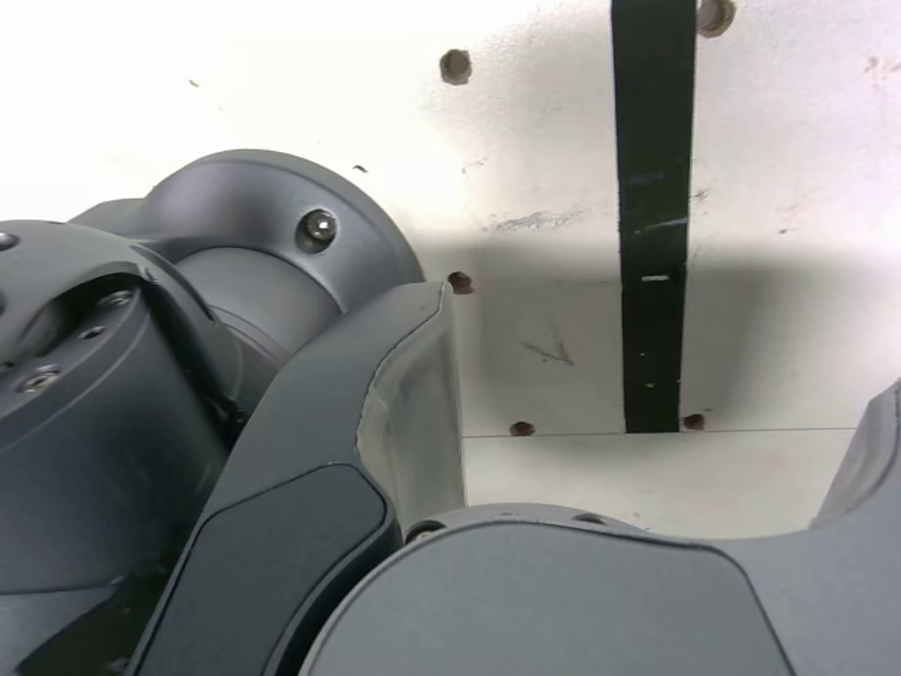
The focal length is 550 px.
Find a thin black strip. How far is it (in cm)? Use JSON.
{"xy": [652, 28], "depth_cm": 13.5}
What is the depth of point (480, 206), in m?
0.169
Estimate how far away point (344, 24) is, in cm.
14.5
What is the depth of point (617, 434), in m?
0.215
